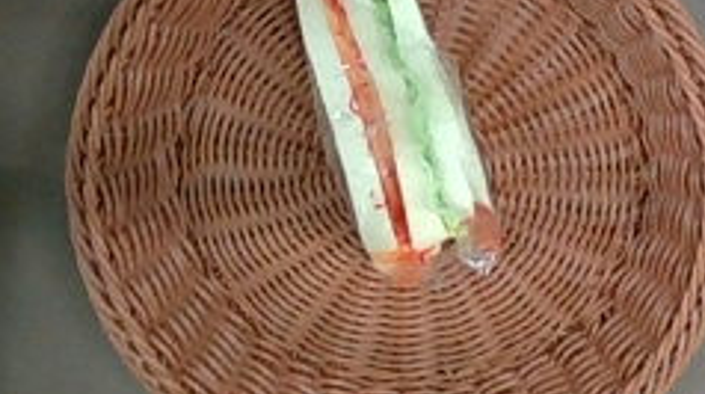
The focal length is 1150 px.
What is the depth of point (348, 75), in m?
0.467
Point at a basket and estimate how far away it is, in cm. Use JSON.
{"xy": [460, 389], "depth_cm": 55.6}
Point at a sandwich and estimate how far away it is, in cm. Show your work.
Position in the image: (401, 137)
Opposite edges: (328, 135), (461, 94)
Apparent size = √((461 − 328)² + (135 − 94)²) = 139 px
Real size ≈ 5.5 cm
Depth = focal length × real size ÷ apparent size = 1150 × 5.5 ÷ 139 = 45.5 cm
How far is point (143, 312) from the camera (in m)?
0.517
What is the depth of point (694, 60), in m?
0.490
